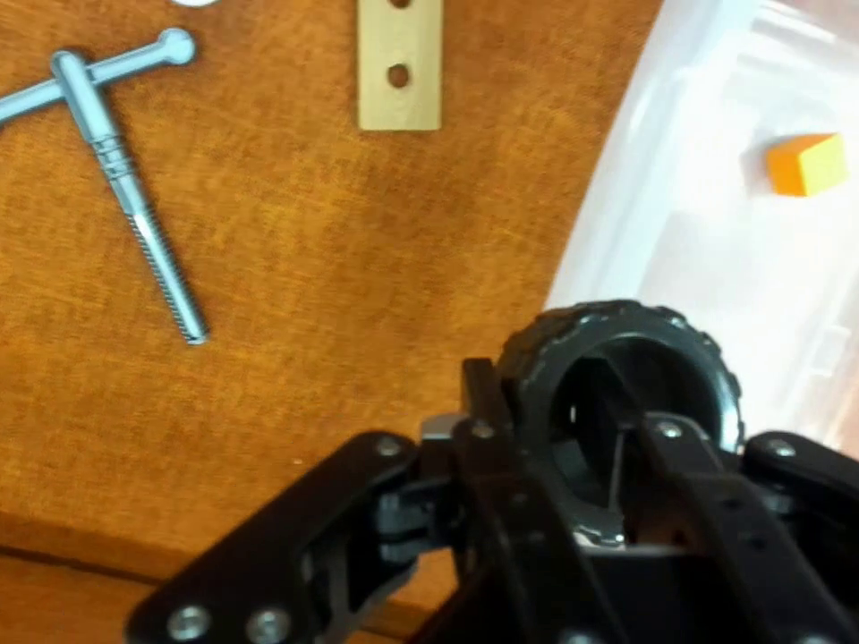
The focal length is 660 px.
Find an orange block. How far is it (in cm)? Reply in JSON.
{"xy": [805, 165], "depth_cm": 32.8}
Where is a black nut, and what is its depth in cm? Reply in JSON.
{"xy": [663, 374], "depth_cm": 16.8}
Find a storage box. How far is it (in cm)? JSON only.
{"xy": [659, 170], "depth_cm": 35.2}
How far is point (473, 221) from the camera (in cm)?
34.5
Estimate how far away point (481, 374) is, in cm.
15.6
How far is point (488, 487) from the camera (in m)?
0.101
